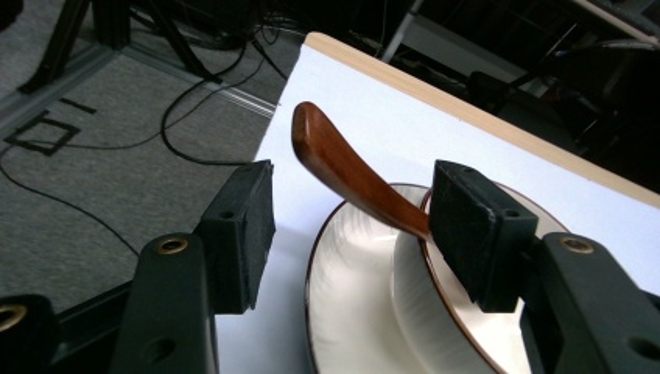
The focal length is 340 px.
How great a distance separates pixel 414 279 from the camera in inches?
5.36

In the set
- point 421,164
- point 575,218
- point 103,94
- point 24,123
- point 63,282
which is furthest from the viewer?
point 103,94

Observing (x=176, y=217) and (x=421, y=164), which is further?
(x=176, y=217)

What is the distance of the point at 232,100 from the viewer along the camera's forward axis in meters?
1.282

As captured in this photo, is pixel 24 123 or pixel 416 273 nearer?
pixel 416 273

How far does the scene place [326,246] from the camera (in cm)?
17.5

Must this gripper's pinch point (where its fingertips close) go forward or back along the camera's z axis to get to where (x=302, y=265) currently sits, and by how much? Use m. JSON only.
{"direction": "forward", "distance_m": 0.079}

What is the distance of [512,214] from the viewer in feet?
0.256

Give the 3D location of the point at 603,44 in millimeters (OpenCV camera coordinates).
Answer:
(628, -329, 771)

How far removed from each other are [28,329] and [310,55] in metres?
0.340

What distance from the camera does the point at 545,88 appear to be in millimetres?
1761

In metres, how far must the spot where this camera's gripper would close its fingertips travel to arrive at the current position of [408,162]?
0.192

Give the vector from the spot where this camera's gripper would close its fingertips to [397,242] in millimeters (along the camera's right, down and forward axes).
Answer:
(23, 24, 51)

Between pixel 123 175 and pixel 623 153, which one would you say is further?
pixel 623 153

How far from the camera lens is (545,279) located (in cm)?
6.6

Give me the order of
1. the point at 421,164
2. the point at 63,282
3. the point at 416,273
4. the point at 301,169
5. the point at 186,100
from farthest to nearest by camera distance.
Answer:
the point at 186,100, the point at 63,282, the point at 421,164, the point at 301,169, the point at 416,273

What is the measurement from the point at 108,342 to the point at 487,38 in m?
2.276

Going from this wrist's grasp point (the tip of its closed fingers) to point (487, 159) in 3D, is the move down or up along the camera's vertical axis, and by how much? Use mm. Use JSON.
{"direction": "up", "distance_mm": 31}

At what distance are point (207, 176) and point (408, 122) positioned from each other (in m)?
0.813

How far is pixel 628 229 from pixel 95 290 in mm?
918

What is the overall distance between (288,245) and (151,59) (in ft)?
4.317

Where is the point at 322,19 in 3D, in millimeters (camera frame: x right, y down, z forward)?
(-34, -806, 1617)

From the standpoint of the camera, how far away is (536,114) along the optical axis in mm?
1152

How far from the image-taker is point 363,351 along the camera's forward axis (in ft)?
0.537

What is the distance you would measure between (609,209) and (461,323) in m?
0.394

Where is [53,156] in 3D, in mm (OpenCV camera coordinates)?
(-714, -79, 865)

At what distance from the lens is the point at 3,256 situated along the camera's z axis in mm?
690
